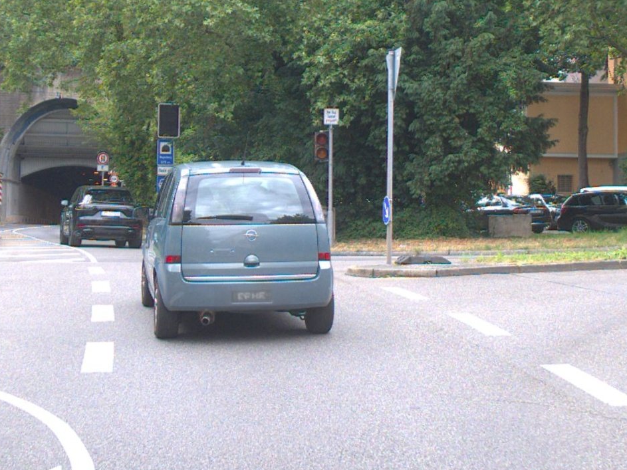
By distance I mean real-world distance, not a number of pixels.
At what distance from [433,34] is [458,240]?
5.43m

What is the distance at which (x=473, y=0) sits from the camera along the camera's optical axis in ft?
98.8

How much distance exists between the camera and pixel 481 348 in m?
9.46

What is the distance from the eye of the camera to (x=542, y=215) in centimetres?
4058

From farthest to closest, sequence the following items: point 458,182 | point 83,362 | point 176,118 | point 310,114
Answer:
point 176,118, point 310,114, point 458,182, point 83,362

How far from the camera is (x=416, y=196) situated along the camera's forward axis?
1132 inches

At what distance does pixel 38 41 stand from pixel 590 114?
3172 centimetres

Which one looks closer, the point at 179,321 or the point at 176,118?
the point at 179,321

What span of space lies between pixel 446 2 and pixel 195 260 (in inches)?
778

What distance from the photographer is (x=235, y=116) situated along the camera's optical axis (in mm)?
30998

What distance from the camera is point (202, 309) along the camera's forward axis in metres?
9.08

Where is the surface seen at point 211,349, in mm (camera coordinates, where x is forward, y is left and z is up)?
(9312, 884, -939)

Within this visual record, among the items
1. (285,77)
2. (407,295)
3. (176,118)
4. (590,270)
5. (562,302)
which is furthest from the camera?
(176,118)

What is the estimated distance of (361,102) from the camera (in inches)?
1139

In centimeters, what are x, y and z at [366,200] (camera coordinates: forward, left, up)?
(3168, -154, 97)

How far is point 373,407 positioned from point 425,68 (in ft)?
71.6

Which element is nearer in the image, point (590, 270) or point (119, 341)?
point (119, 341)

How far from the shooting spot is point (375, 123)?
29549 mm

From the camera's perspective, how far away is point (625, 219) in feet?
109

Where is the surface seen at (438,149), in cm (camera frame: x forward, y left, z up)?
(2806, -326, 214)

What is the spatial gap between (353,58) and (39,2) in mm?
18422

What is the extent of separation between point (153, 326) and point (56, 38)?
3356cm

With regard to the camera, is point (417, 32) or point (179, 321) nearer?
point (179, 321)
